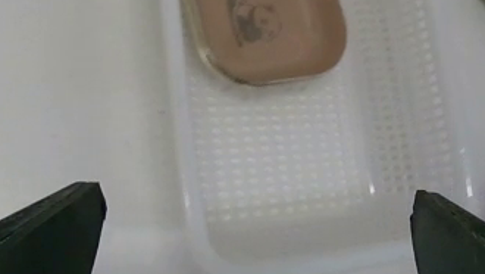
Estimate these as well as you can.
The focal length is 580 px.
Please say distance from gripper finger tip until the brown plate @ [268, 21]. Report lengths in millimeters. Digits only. 377
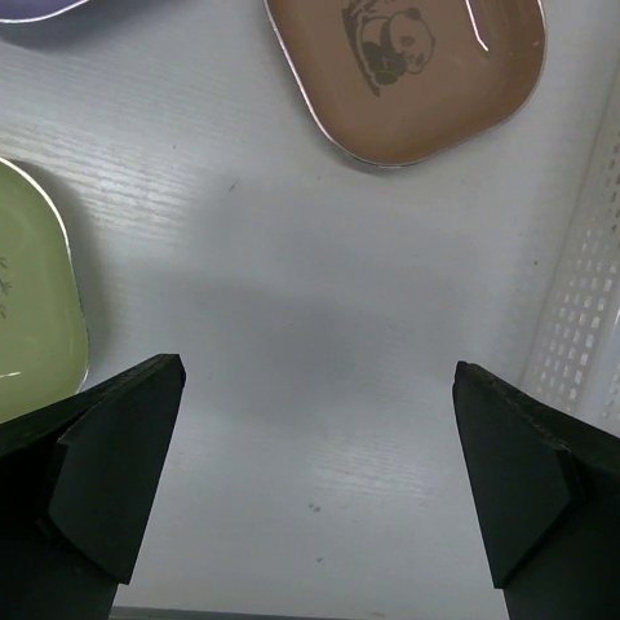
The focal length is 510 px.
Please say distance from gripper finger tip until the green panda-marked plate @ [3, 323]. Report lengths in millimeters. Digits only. 211
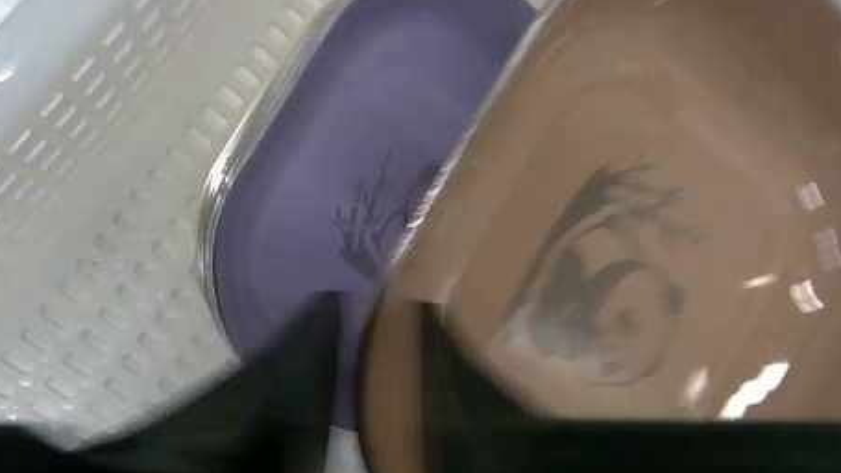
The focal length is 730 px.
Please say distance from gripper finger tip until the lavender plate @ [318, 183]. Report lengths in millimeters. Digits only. 89
